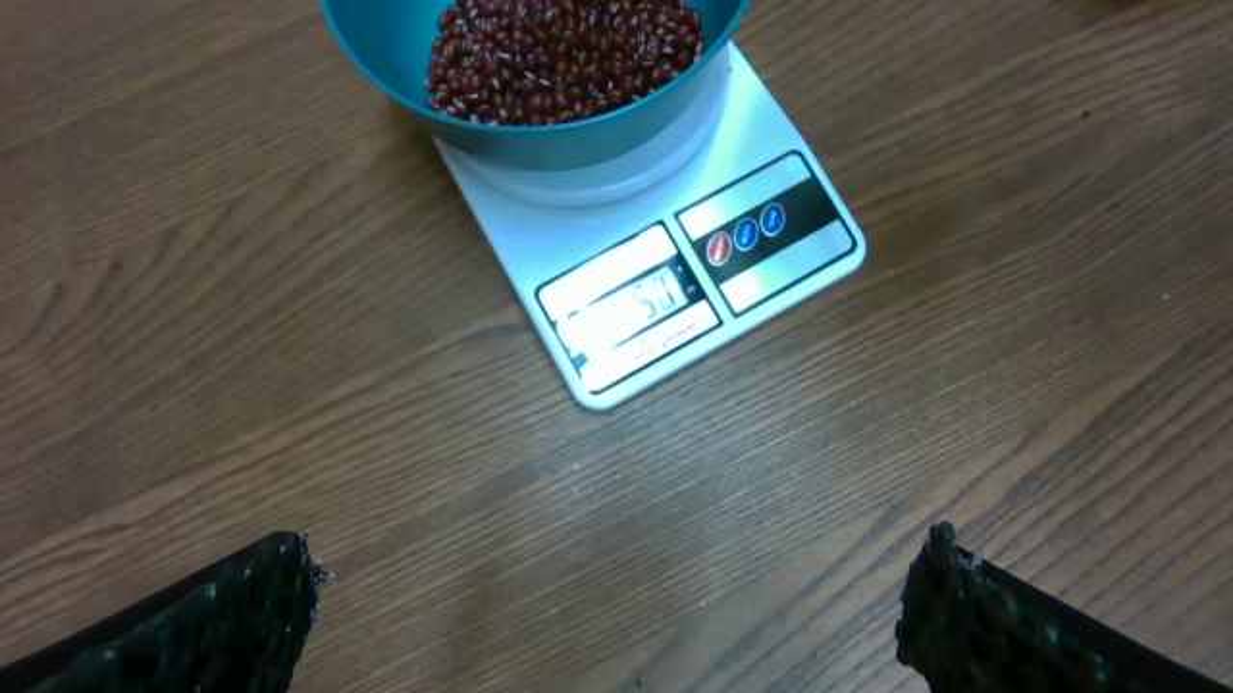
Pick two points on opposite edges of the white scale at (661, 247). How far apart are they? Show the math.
Physical size ~ 15.1 cm
Edge pixels: (513, 282), (795, 128)
Size in pixels = sqrt((795 - 513)**2 + (282 - 128)**2) = 321 px
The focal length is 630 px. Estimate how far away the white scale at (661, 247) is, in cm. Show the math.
Depth = focal length * physical size / size in pixels = 630 * 15.1 / 321 = 29.6 cm
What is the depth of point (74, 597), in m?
0.277
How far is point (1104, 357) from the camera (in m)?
0.285
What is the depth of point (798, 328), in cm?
29.4
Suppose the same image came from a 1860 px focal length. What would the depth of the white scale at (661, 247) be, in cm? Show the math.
Depth = focal length * physical size / size in pixels = 1860 * 15.1 / 321 = 87.5 cm
